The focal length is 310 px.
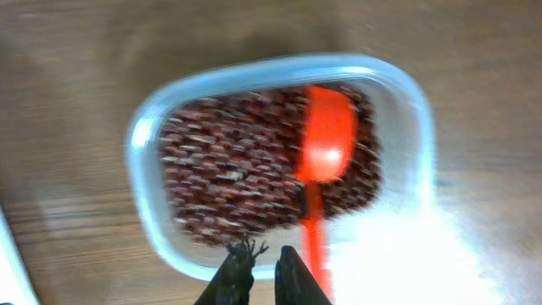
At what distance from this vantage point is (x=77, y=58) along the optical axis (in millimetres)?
220

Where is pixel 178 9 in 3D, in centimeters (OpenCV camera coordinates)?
(-6.5, -10.1, 21.4)

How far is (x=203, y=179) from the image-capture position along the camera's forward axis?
18.5 cm

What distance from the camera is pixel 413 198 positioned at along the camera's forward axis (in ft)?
0.581

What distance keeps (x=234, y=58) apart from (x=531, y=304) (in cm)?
33.4

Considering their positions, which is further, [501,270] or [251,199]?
[501,270]

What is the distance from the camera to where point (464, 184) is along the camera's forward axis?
25.2 cm

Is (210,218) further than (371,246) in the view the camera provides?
No

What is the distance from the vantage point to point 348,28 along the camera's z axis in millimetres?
221

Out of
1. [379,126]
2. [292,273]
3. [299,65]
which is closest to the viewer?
[292,273]

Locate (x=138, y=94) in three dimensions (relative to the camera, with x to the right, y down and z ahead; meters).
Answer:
(-0.098, -0.043, 0.228)

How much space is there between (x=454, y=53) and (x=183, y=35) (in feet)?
0.646

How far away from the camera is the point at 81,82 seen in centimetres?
22.4

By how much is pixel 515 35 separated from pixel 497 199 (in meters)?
0.128

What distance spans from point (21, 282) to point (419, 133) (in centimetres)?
31.1

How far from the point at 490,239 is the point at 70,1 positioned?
1.231 feet

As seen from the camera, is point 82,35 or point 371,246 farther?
point 371,246

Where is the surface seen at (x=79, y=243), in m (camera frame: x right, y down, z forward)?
(-0.159, 0.075, 0.255)

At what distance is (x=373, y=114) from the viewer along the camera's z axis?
0.206m

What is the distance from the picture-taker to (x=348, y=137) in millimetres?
179

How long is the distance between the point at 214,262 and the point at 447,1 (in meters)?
0.237

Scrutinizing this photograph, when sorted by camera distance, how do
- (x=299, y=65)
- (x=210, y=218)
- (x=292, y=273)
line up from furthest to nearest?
(x=210, y=218) → (x=299, y=65) → (x=292, y=273)

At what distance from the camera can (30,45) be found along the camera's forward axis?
217 mm
